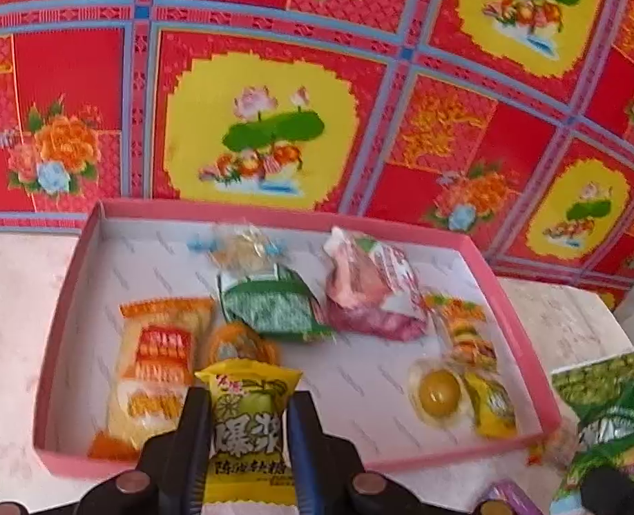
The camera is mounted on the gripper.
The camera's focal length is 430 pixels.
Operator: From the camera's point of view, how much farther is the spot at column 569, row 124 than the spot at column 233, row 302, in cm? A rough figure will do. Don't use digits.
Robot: Five centimetres.
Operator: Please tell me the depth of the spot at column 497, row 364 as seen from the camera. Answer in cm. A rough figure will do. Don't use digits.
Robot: Twenty-six centimetres.
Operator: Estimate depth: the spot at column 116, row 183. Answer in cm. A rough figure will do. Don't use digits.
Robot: Twenty-five centimetres.
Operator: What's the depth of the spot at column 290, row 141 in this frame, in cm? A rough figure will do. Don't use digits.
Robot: Twenty-six centimetres.
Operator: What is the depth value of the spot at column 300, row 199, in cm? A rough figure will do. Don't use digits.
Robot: Twenty-nine centimetres.
